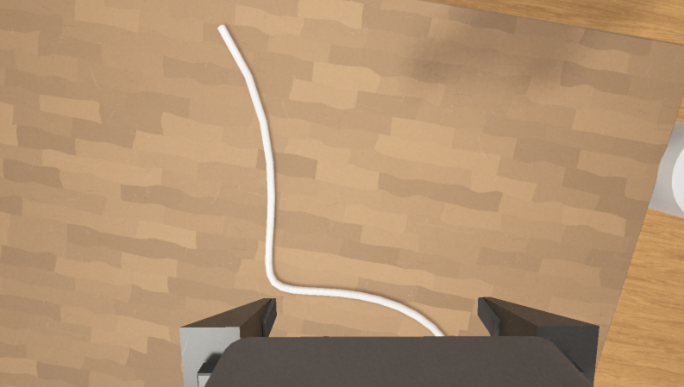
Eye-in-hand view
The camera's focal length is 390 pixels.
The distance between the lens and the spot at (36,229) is 392 millimeters.
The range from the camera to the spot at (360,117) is 358 millimeters.
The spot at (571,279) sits 375 millimeters from the camera.
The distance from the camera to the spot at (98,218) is 387 millimeters.
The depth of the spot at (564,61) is 342 millimeters.
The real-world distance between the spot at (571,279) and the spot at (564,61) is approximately 202 millimeters.
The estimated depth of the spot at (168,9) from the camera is 350 millimeters.
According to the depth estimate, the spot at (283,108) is 360 millimeters from the camera.
